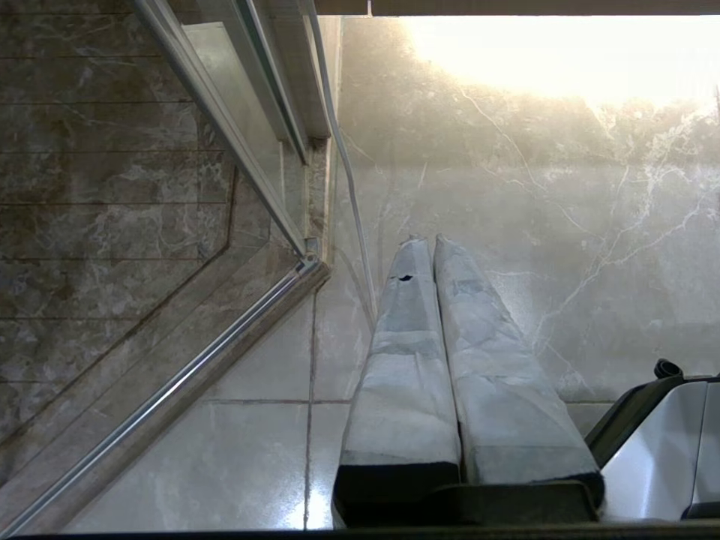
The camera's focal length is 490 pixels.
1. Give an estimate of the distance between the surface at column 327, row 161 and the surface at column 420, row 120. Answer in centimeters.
14.8
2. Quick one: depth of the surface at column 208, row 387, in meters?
0.557
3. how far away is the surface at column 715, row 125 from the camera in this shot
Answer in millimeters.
641
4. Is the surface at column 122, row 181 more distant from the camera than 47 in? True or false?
False.
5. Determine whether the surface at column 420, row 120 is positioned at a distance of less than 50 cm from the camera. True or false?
False.
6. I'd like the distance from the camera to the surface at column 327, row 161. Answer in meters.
0.614
